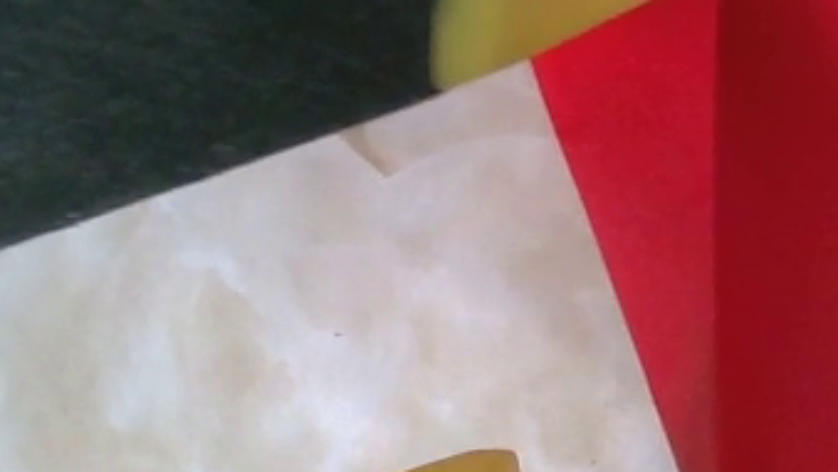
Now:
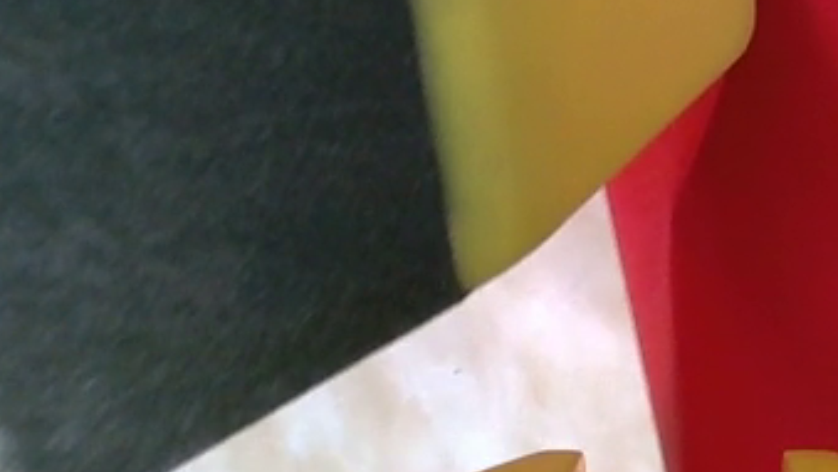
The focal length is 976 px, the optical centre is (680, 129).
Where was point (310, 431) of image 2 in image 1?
[139, 402]
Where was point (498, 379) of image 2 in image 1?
[384, 340]
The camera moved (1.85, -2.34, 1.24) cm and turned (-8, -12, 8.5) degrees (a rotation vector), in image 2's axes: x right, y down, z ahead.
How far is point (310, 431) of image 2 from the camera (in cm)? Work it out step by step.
In image 1: (139, 402)
Lens distortion: small
Without the rotation = (139, 402) rotated by (8, 12, -8.5) degrees = (424, 298)
Parallax in y = 298 - 431 = -133 px
Pixels from centre = 298 - 129 = 169 px
Depth = (focal length * move down - pixels from centre * move ahead) / parallax = (976 * (-2.34) - 169 * 1.24) / (-133) = (-2283.84 - 209.56) / (-133) = -2493.4 / (-133) = 18.7 cm
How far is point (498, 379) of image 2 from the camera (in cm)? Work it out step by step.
In image 1: (384, 340)
Lens distortion: small
Without the rotation = (384, 340) rotated by (8, 12, -8.5) degrees = (623, 220)
Parallax in y = 220 - 379 = -159 px
Pixels from centre = 220 - 129 = 91 px
Depth = (focal length * move down - pixels from centre * move ahead) / parallax = (976 * (-2.34) - 91 * 1.24) / (-159) = (-2283.84 - 112.84) / (-159) = -2396.68 / (-159) = 15.1 cm
